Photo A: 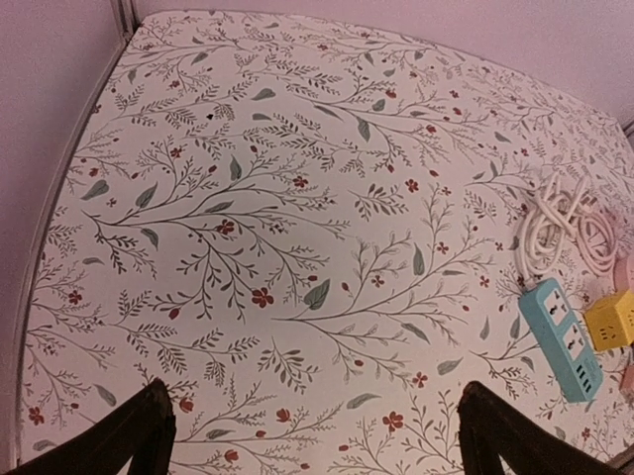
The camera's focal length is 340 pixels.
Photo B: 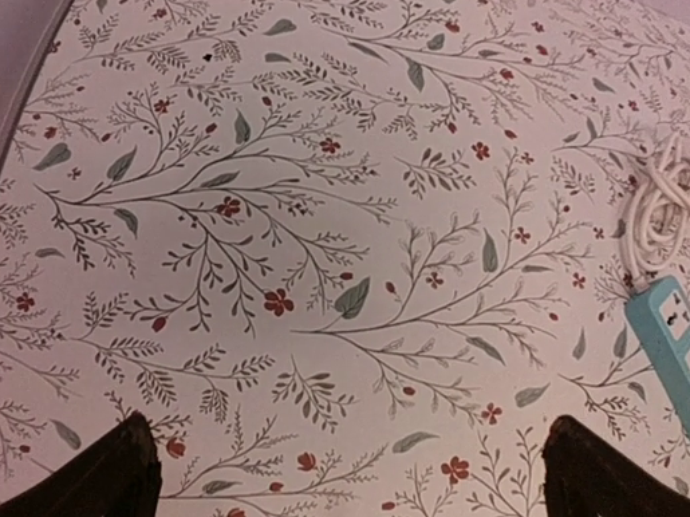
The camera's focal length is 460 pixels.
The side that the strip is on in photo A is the right.
